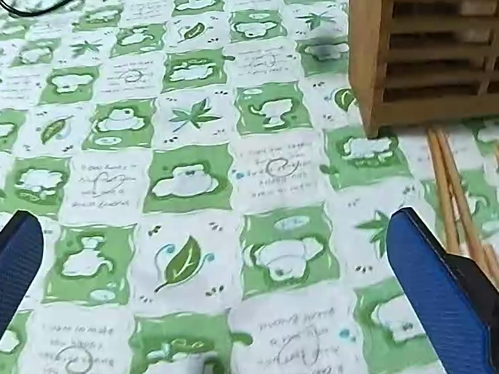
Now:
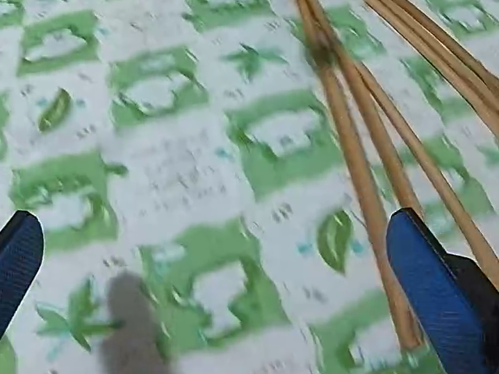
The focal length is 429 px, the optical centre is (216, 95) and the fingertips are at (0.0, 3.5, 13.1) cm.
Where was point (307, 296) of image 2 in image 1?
out of view
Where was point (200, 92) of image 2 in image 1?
[332, 264]
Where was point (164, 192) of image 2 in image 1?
[284, 366]
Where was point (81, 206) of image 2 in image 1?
[203, 369]
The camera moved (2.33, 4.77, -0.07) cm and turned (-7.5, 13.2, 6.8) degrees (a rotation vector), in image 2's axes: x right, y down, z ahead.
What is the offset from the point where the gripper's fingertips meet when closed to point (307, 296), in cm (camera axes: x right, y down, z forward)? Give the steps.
Match in image 1: out of view, so can't triangulate
Depth by eye: about 12.9 cm
Right of the camera: about 3.0 cm
Down from the camera: about 6.7 cm
From the fingertips = (right, down, depth) - fingertips = (3.0, 6.7, 12.9) - (0.0, 3.5, 13.1) = (3.0, 3.2, -0.2) cm
Is that point where the fingertips would close? no
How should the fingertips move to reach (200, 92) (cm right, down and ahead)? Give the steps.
Match in image 1: (332, 264)
Lens distortion: too large to triangulate
Depth by eye: about 19.1 cm
Right of the camera = (x - centre x) * depth / focal length = (200 - 216) * 19.1 / 429 = -0.7 cm
Down from the camera = (y - centre y) * depth / focal length = (92 - 95) * 19.1 / 429 = -0.1 cm
From the fingertips = (right, down, depth) - fingertips = (-0.7, -0.1, 19.1) - (0.0, 3.5, 13.1) = (-0.7, -3.6, 6.0) cm
Is that point where the fingertips would close? no
